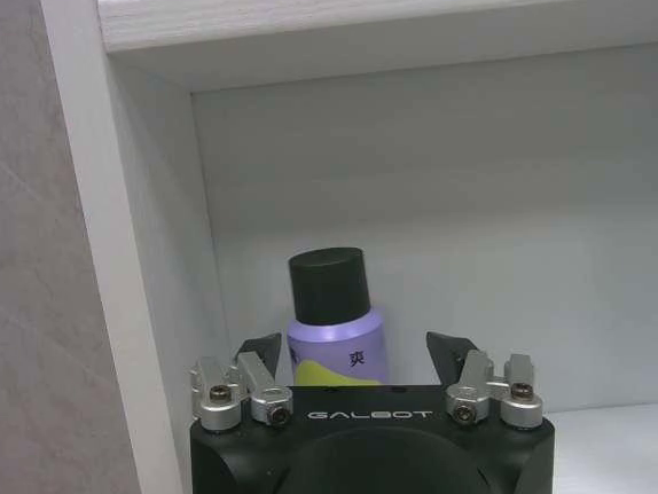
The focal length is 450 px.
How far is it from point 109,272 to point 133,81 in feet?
0.24

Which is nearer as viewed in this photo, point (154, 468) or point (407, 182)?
point (154, 468)

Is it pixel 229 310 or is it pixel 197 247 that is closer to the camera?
pixel 197 247

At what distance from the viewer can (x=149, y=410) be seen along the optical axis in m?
0.17

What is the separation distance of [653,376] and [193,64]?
0.30 m

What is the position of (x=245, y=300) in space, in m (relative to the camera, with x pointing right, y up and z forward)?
(-0.049, -0.032, 0.265)

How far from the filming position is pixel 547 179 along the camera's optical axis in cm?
24.7

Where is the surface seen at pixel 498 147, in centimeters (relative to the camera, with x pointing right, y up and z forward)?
(9.2, 5.5, 24.5)

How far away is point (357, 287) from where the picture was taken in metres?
0.20

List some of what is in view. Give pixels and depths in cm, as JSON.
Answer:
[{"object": "purple bottle", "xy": [336, 334], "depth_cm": 19.2}]

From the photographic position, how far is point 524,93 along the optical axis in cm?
23.8

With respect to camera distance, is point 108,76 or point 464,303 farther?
point 464,303

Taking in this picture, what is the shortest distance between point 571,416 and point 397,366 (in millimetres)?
106

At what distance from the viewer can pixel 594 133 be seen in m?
0.24

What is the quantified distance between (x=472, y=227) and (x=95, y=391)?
25.3 cm

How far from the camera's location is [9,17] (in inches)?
9.78

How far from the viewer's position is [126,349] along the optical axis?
0.555 ft

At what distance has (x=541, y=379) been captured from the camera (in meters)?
0.27
